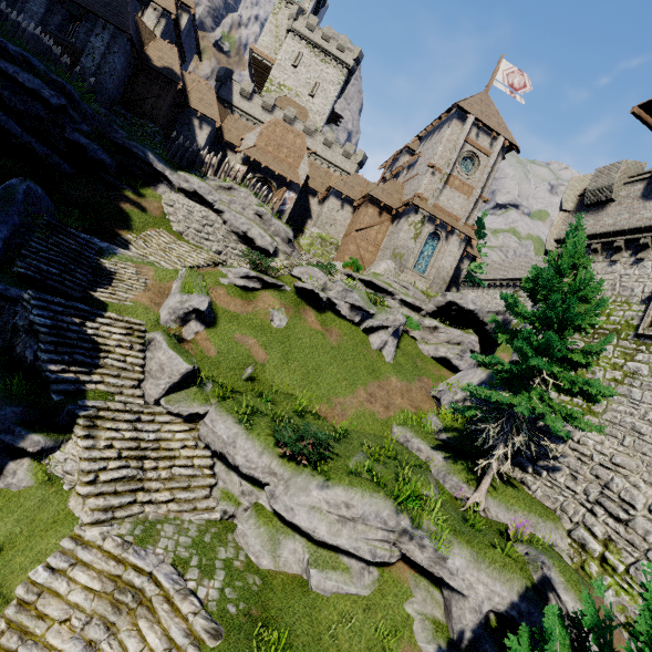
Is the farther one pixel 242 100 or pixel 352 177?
pixel 242 100

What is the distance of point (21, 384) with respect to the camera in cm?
990

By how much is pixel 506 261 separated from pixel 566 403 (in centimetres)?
3097

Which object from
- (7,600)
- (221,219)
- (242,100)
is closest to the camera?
(7,600)

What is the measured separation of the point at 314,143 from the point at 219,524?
48.0 m

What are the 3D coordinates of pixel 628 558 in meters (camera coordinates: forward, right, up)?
(10.36, 8.61, -6.63)

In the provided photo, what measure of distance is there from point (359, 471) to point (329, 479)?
4.20 ft

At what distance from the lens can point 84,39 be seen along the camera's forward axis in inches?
908

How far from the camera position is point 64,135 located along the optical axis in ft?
59.1

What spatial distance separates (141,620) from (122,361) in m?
8.09

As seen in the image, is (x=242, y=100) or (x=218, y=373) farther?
(x=242, y=100)

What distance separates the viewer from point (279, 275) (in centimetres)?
2145

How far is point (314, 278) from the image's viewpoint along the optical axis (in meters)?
20.3

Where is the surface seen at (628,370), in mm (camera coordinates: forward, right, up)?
(13099, 10936, -1596)

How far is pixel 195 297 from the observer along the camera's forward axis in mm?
15438

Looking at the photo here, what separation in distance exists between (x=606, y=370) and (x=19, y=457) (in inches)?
770

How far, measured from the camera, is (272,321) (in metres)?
18.3

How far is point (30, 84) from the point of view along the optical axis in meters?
15.9

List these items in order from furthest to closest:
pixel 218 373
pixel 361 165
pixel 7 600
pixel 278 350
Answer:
pixel 361 165
pixel 278 350
pixel 218 373
pixel 7 600

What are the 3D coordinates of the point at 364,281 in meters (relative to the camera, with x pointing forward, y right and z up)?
(28.86, 3.11, 3.62)

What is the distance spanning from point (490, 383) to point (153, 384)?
1538 cm

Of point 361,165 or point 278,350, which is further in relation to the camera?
point 361,165

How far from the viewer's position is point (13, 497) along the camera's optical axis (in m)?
8.97
